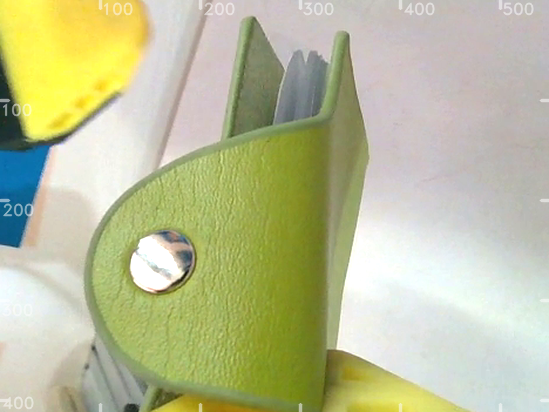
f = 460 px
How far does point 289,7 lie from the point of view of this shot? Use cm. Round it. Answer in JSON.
{"estimate_cm": 43}
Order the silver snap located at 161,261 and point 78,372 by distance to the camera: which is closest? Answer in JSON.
{"estimate": "silver snap located at 161,261"}
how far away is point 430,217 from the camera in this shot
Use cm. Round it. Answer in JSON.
{"estimate_cm": 23}
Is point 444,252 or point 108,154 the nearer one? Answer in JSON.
{"estimate": "point 444,252"}
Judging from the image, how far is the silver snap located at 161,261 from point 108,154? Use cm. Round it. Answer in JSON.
{"estimate_cm": 62}
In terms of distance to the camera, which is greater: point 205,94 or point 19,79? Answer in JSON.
{"estimate": "point 205,94"}
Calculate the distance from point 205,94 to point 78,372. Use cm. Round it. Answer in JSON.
{"estimate_cm": 44}
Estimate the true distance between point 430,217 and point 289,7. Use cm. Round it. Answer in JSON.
{"estimate_cm": 28}
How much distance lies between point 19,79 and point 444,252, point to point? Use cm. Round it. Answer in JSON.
{"estimate_cm": 19}
